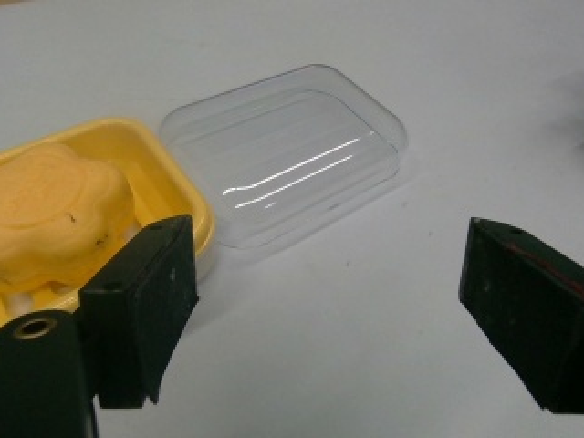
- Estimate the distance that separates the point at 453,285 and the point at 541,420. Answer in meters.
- Close to 0.093 m.
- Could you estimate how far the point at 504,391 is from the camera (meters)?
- Approximately 0.243 m.
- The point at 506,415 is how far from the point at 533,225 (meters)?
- About 0.154 m apart.
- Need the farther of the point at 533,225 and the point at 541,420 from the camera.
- The more distant is the point at 533,225.
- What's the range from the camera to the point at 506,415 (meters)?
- About 0.235 m.
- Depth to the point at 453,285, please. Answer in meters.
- Close to 0.283 m.
